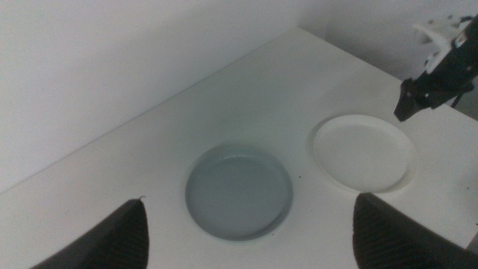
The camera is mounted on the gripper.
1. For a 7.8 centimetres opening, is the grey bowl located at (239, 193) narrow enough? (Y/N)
N
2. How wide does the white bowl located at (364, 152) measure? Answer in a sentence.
The breadth of the white bowl located at (364, 152) is about 17.7 centimetres.
